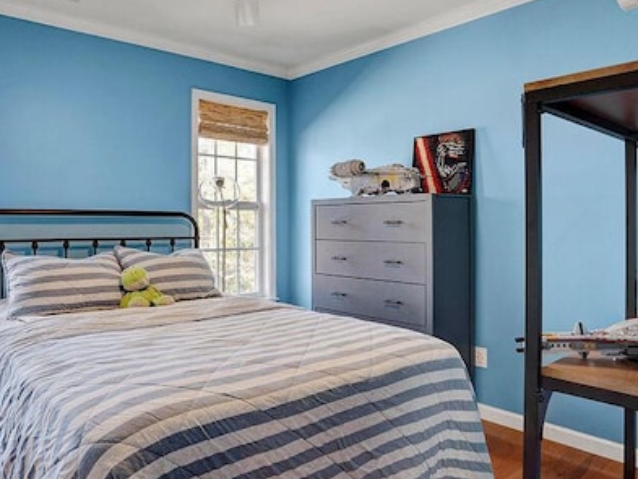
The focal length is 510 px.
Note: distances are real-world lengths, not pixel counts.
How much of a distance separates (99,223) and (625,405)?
3246mm

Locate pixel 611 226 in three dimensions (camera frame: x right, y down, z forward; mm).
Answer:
(1505, -68, 2905)

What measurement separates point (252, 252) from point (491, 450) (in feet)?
7.85

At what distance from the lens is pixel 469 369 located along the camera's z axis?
3420 millimetres

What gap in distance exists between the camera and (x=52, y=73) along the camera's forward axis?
313cm

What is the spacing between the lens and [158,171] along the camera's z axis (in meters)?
3.70

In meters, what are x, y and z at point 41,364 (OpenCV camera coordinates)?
(-0.96, 0.43, 1.67)

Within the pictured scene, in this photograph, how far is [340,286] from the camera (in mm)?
3673

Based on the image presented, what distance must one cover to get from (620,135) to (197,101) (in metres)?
3.24

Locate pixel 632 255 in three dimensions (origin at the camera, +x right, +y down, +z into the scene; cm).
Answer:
(76, 4, 138)

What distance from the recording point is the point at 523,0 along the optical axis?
124 inches

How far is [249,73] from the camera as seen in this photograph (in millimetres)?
4316

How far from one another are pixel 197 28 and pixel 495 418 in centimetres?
323

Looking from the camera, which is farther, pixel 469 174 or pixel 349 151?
pixel 349 151

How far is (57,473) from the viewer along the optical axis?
1194 mm

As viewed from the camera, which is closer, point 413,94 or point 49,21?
point 49,21

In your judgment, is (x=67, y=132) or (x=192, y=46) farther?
(x=192, y=46)

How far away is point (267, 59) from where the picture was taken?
4.27 m

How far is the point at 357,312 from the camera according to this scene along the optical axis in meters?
3.54

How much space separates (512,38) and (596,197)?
42.1 inches

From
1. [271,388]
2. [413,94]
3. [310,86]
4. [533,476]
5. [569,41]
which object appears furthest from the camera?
[310,86]

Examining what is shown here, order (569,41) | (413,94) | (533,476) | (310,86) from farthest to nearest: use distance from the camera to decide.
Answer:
(310,86) > (413,94) > (569,41) > (533,476)

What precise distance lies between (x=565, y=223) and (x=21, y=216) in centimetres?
323
